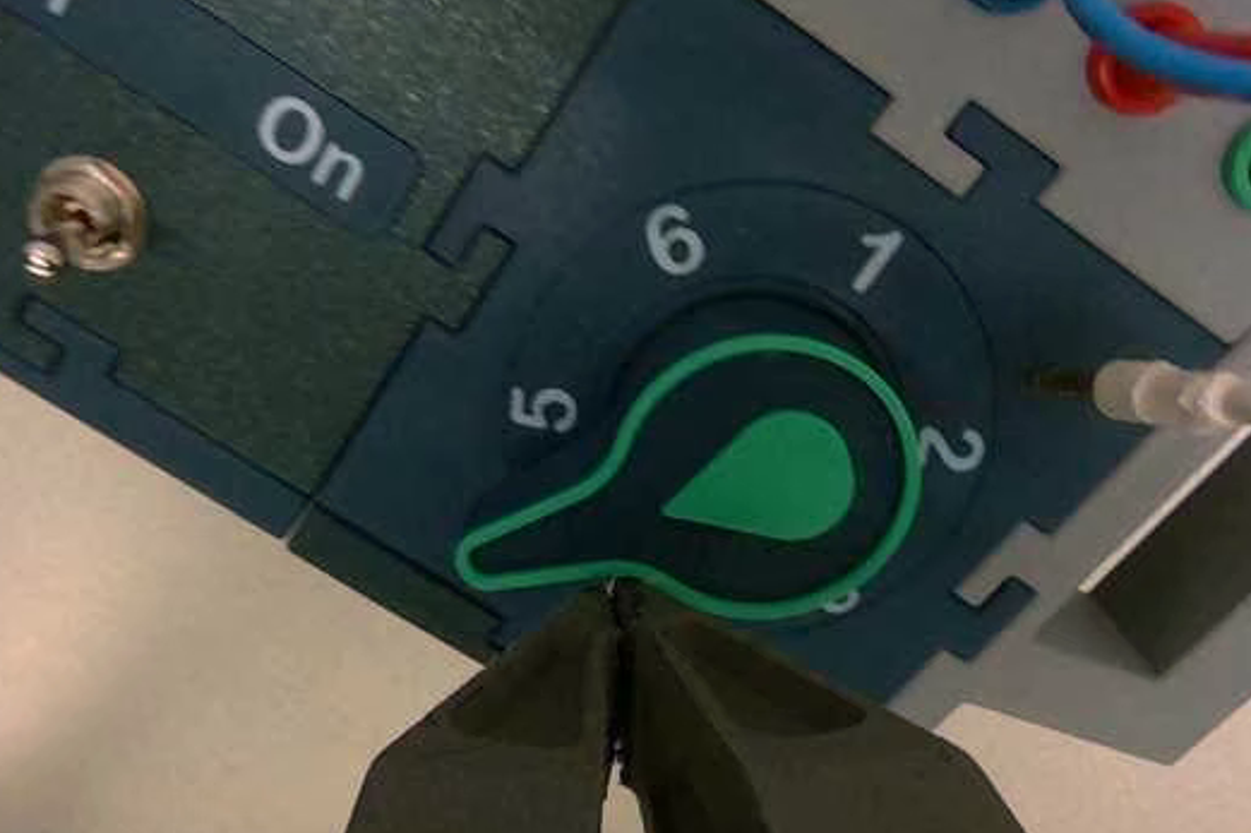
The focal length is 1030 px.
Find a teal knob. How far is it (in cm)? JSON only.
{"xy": [767, 474], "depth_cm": 13.6}
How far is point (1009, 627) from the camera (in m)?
0.165
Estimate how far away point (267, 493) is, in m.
0.166
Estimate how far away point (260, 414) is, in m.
0.160
